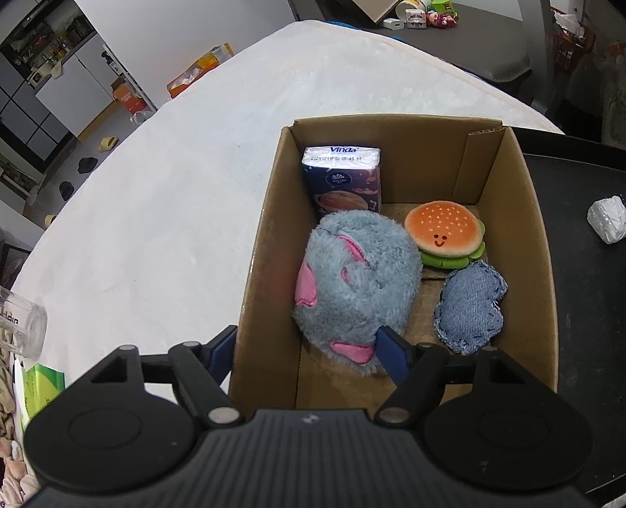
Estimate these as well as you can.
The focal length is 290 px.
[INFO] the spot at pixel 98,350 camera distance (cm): 28.8
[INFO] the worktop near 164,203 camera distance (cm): 35.4
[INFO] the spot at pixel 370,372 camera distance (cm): 16.0
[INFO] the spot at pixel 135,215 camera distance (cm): 36.8
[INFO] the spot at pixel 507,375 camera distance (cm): 7.2
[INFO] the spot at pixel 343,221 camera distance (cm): 17.9
